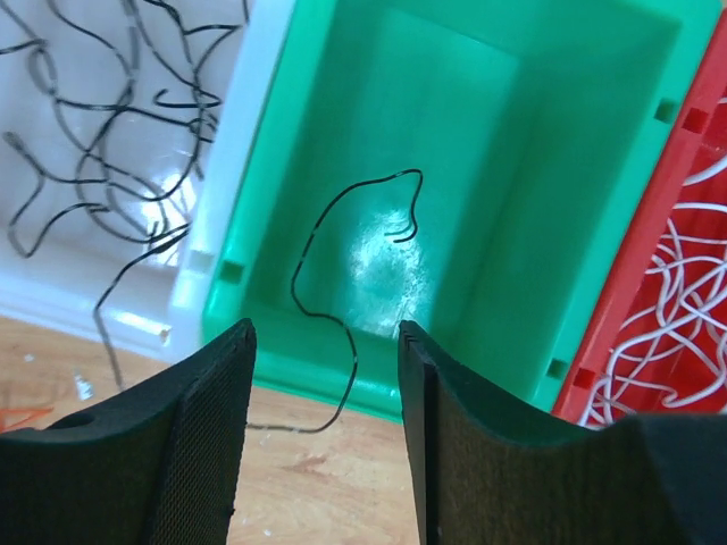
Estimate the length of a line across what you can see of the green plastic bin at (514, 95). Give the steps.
Real size ≈ 12.1 cm
Opposite edges: (261, 124), (623, 233)
Size in the image = √((623 − 261)² + (233 − 124)²) = 378 px
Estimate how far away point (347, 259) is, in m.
0.230
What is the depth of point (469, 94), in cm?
22.0
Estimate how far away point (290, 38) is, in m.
0.139
